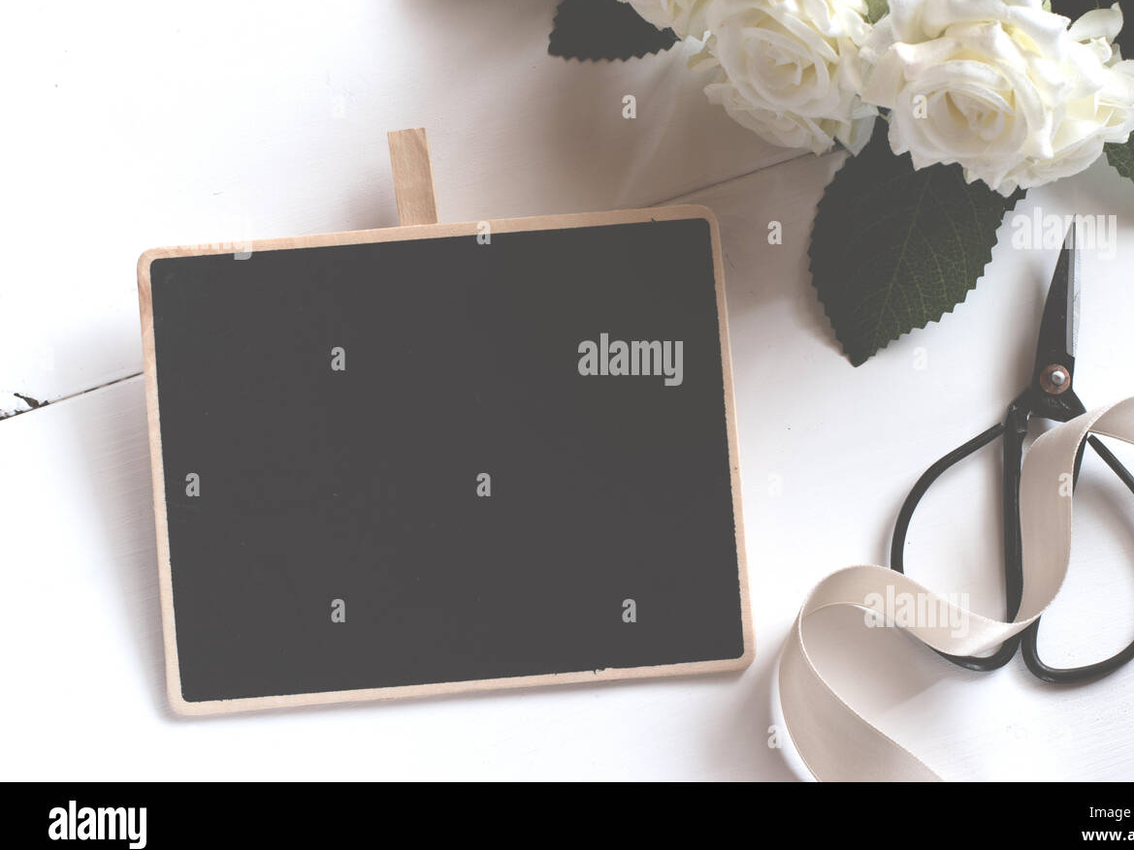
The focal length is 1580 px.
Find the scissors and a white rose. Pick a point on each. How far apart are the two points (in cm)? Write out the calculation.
Scissors: pixel (1014, 431), depth ≈ 55.3 cm
White rose: pixel (1001, 78), depth ≈ 46.0 cm
Gap in the image plane ≈ 10.8 cm
Depth gap = 55.3 − 46.0 = 9.3 cm
Straight-line distance = √(gap in the image plane² + depth gap²) = √(10.8² + 9.3²) = 14.3 cm
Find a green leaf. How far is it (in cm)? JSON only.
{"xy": [898, 244], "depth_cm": 54.4}
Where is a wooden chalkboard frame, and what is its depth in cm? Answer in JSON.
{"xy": [410, 236], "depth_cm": 53.5}
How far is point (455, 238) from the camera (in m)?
0.536
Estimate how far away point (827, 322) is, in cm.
56.4
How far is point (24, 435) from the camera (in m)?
0.554
